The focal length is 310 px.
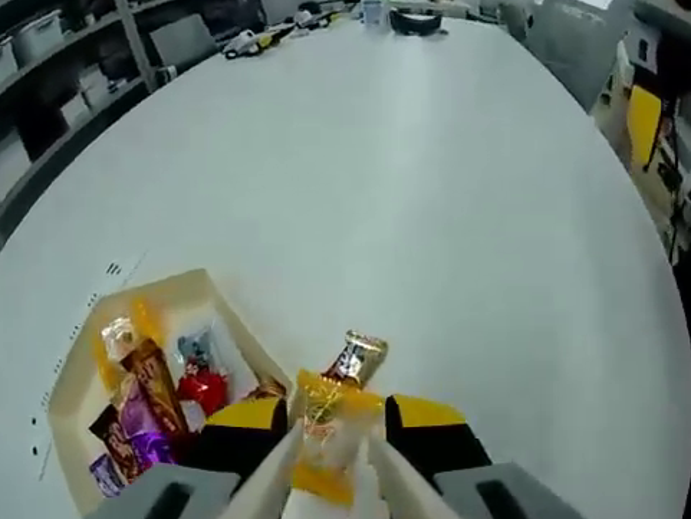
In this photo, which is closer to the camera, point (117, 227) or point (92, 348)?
point (92, 348)

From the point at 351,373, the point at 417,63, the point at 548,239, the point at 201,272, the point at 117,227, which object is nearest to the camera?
the point at 351,373

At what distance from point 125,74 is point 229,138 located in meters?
2.375

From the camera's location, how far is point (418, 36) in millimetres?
744

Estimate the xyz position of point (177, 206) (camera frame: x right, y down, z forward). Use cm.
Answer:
(-19.2, -6.2, 30.6)

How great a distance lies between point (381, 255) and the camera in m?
0.233

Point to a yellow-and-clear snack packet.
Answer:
(331,442)

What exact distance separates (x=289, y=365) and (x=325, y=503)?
0.302ft

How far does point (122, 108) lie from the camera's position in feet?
5.734

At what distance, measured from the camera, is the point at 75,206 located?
0.370 meters

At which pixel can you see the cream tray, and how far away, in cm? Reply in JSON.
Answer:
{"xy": [177, 281], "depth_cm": 20.1}

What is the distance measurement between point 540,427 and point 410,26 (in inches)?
41.36

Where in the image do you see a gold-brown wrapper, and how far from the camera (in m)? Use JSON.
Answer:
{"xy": [356, 354], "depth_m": 0.180}

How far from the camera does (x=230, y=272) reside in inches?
9.38

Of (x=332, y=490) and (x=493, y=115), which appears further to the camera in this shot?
(x=493, y=115)

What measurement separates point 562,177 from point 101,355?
0.488 m

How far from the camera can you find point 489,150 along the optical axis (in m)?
0.311

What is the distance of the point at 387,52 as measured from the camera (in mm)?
610

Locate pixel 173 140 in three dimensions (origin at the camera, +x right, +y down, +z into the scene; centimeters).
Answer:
(-29.5, -20.8, 43.4)

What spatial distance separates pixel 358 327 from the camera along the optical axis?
199 mm

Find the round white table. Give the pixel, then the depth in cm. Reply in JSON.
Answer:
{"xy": [414, 209], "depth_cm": 26.0}
